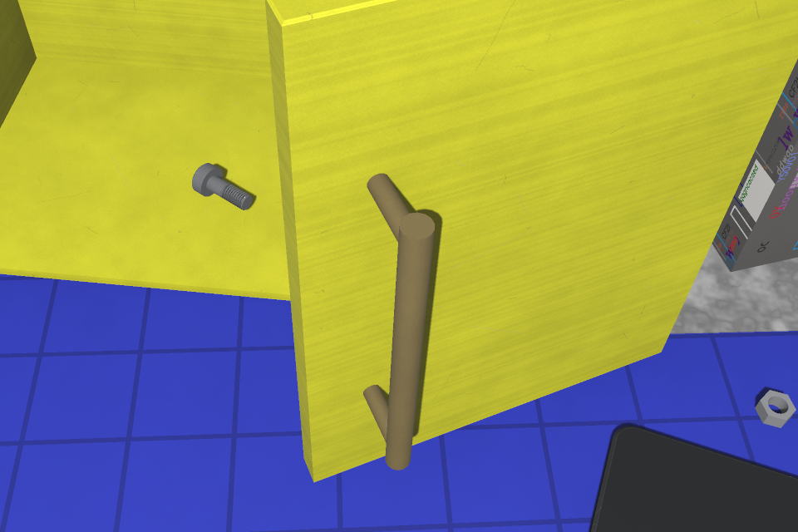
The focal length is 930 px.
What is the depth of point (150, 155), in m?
0.584
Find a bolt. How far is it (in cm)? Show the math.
Location: (215, 184)
Edge pixels: (195, 173), (250, 204)
Apparent size = √((250 − 195)² + (204 − 173)²) = 63 px
True size ≈ 3.8 cm
Distance = focal length × true size / apparent size = 930 × 3.8 / 63 = 56.1 cm
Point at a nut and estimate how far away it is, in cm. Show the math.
Location: (779, 402)
Edge pixels: (762, 422), (788, 395)
Apparent size = √((788 − 762)² + (422 − 395)²) = 37 px
True size ≈ 2.1 cm
Distance = focal length × true size / apparent size = 930 × 2.1 / 37 = 52.8 cm
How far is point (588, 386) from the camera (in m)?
0.496
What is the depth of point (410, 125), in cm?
29.2
